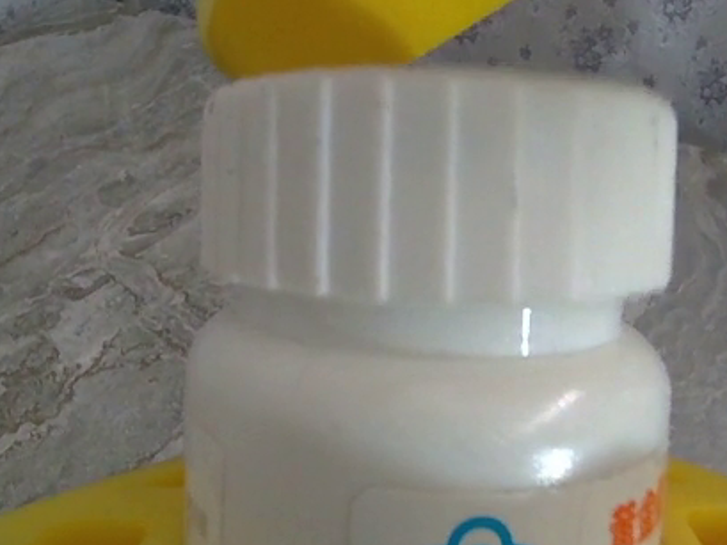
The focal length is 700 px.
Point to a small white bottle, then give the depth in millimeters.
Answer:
(423, 414), 46 millimeters

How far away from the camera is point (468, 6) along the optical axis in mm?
93

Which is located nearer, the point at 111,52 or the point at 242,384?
the point at 242,384

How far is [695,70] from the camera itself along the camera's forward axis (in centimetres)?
59.4

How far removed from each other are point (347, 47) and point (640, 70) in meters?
0.60

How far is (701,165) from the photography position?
541 mm

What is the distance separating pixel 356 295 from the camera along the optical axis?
0.05 metres

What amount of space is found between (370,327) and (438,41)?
0.06m

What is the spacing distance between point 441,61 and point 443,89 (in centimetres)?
64.3

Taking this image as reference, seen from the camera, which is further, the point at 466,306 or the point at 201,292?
the point at 201,292

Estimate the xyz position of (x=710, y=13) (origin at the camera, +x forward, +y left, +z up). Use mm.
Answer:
(562, -294, 220)

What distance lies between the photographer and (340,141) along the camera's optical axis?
45mm

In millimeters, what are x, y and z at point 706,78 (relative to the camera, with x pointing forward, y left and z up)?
(596, -307, 173)

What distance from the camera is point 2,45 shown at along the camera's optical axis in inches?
21.47

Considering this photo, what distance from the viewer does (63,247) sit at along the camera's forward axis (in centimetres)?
38.9

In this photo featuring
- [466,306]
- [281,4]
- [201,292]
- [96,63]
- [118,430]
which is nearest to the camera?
[466,306]

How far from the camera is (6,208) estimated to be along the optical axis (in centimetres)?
40.7

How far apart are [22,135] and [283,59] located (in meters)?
0.44
